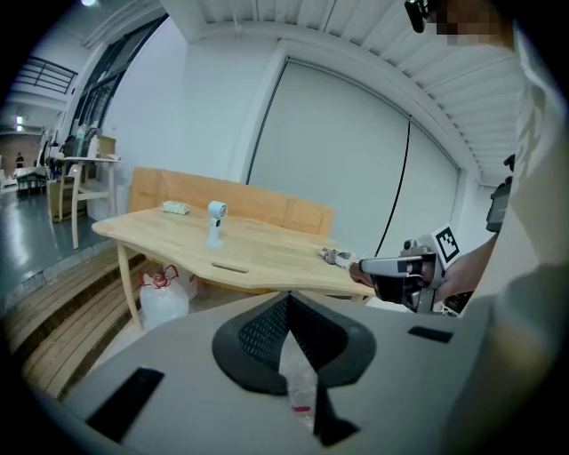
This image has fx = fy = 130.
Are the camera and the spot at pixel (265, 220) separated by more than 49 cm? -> yes
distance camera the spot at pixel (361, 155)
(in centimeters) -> around 127.7 cm
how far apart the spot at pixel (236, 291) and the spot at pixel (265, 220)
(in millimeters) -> around 749 mm
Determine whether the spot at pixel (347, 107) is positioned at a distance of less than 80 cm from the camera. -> no
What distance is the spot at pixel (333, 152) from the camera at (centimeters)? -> around 125.9 cm
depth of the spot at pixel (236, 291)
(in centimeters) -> around 118.3 cm
